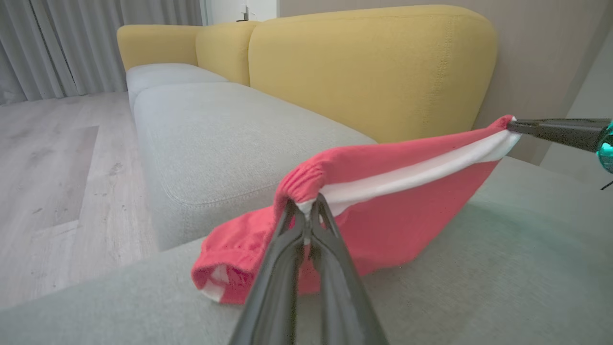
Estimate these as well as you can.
[request] I want to know how far pixel [202, 149] is from the camera. Answer in cm. Return JSON.
[reply] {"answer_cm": 50.1}
[request] Tell me how far into the scene pixel [163, 183] sits, measured from the camera. Answer in cm. Return JSON.
[reply] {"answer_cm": 43.8}
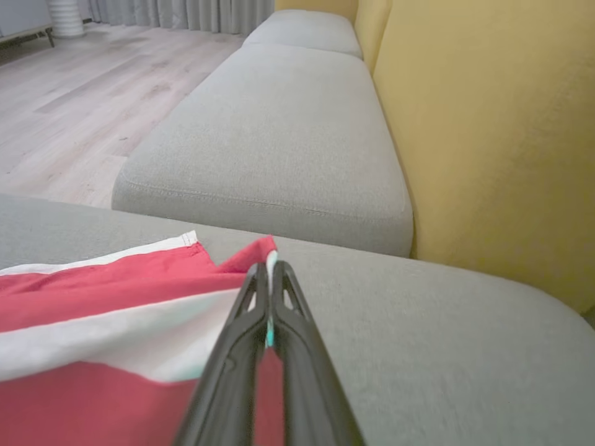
[request] I want to know how far pixel [524, 419] is from the camera. Answer in cm. Return JSON.
[reply] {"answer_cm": 25.9}
[request] Tell me how far into the scene pixel [525, 239] sits, measured from the camera. Answer in cm. Return JSON.
[reply] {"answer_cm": 45.5}
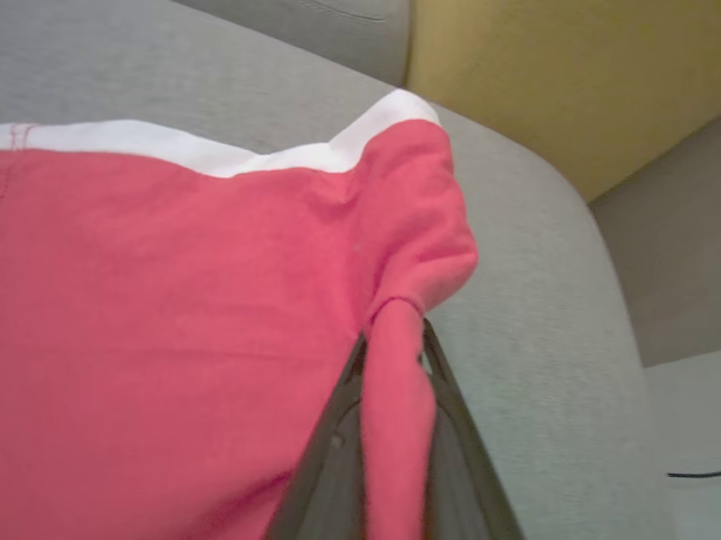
[request] I want to know how far pixel [303, 284] is from the camera. Answer in cm. Return JSON.
[reply] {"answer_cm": 19.1}
[request] Tell me how far into the scene pixel [422, 47] sits, measured from the camera. Answer in cm. Return JSON.
[reply] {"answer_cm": 40.6}
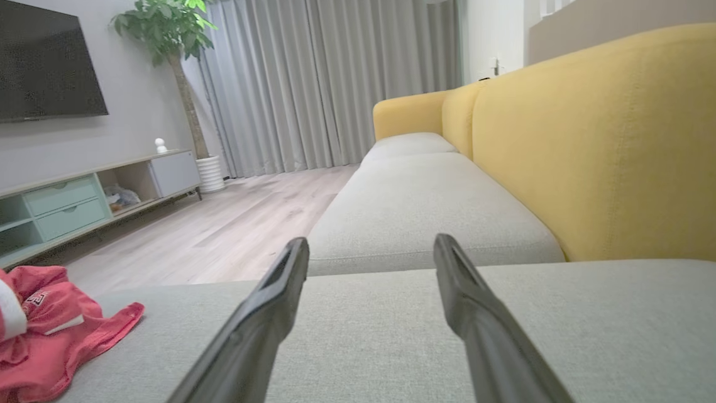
[request] I want to know how far the TV bench near [71, 203] is from the camera. Answer in cm. Return JSON.
[reply] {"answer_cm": 189.7}
[request] Tell me how far into the scene the garment near [21, 334] sits, measured from the camera. Answer in cm. Return JSON.
[reply] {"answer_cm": 32.6}
